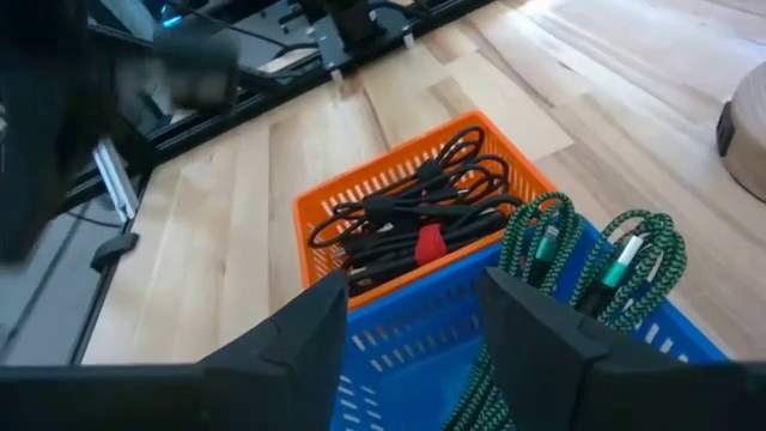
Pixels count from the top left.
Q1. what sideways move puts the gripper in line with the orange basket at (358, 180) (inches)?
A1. left 1.1

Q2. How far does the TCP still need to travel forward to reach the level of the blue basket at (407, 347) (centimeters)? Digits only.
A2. 8.7

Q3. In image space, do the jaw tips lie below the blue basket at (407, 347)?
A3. no

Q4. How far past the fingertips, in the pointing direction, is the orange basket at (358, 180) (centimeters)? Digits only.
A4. 18.6

